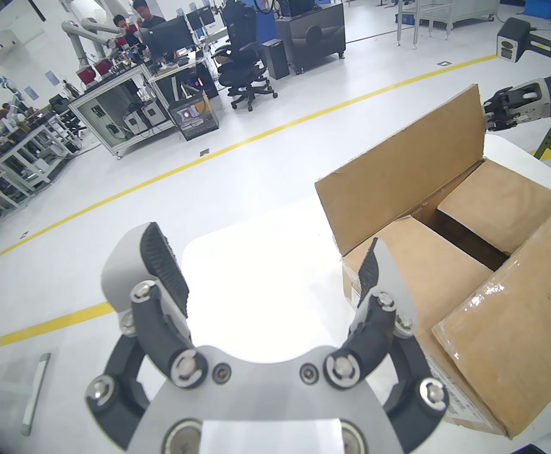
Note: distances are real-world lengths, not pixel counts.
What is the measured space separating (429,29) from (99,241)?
17.184 feet

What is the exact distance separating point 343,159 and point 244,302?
1.497 m

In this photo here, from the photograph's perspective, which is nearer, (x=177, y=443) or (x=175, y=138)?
(x=177, y=443)

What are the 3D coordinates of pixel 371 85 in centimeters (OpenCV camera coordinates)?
(116.7, -162.5, 222.3)

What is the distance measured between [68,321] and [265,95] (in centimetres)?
334.9

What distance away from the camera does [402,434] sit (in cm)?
5.6

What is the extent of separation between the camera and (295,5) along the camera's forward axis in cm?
260.0

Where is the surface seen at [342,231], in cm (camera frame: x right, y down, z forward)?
(10.5, 0.2, 28.5)

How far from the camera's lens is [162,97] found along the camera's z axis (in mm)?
2648

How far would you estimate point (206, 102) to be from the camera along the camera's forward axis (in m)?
2.490

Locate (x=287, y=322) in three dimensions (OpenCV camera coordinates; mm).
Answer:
(40, 189, 417)

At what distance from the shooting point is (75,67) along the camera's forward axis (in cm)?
387.7

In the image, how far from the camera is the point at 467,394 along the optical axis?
183 mm

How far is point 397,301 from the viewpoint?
8.6cm

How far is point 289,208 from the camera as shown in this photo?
60.0 centimetres

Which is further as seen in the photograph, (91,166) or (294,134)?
(91,166)

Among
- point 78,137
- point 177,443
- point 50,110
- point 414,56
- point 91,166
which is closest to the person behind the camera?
point 177,443

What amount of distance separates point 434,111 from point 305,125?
6.698 feet

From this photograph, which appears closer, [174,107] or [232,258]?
[232,258]

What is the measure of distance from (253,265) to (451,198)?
408mm

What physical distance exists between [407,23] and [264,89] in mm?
3124

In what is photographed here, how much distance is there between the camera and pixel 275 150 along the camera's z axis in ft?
6.404

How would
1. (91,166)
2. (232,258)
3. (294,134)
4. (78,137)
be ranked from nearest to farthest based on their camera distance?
(232,258) → (294,134) → (91,166) → (78,137)
